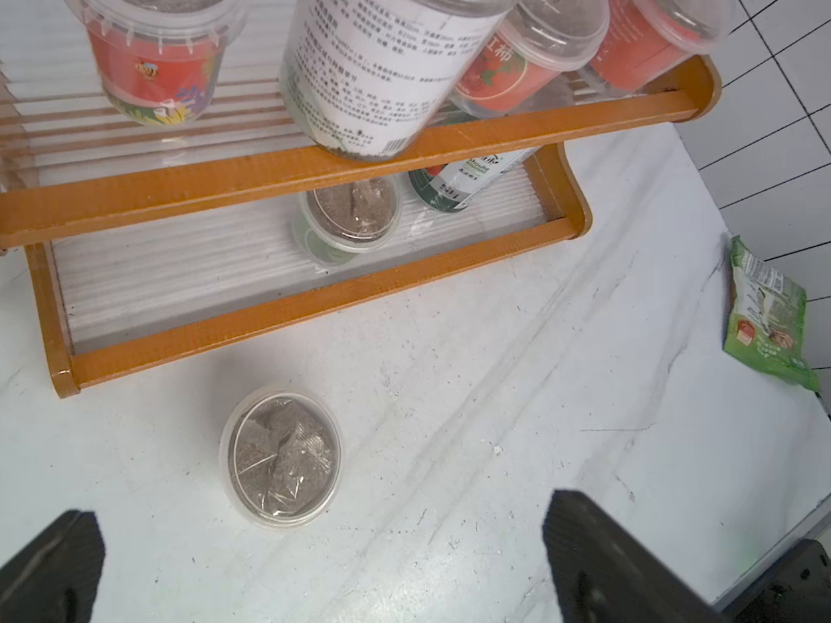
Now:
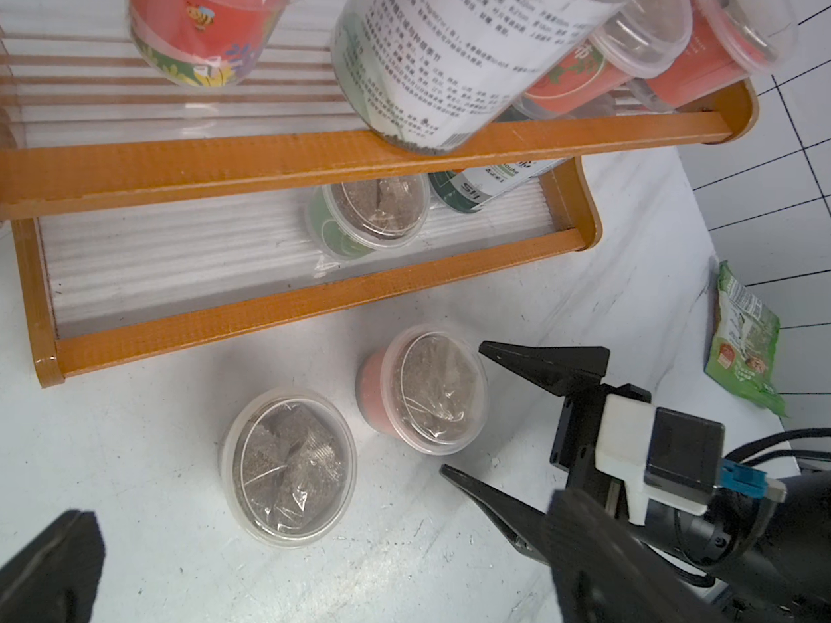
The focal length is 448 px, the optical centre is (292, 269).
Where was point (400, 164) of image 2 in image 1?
[346, 172]
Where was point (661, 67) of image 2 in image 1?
[582, 59]
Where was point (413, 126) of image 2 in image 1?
[351, 138]
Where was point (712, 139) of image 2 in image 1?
[678, 117]
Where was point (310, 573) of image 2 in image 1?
[317, 562]
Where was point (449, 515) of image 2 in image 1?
[452, 503]
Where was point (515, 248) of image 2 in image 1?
[504, 241]
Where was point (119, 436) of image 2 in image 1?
[132, 440]
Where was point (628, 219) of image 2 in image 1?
[626, 203]
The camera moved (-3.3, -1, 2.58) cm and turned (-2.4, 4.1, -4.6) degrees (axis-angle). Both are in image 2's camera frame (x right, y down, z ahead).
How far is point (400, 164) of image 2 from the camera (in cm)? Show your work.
Same point in image 1: (346, 172)
Lens distortion: small
Corrected for the turn = (346, 172) rotated by (2.4, -4.1, 4.6) degrees = (322, 156)
Shift in x = 322 − 400 = -78 px
Pixels from centre = 322 − 292 = 30 px
Depth = (focal length × move right − pixels from centre × move ahead) / shift = (448 × (-3.3) − 30 × 2.58) / (-78) = (-1478.4 − 77.4) / (-78) = -1555.8 / (-78) = 19.9 cm
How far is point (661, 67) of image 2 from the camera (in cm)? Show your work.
Same point in image 1: (582, 59)
Lens distortion: small, but non-square pixels can throw off triangulation
Estimated depth ≈ 20.7 cm
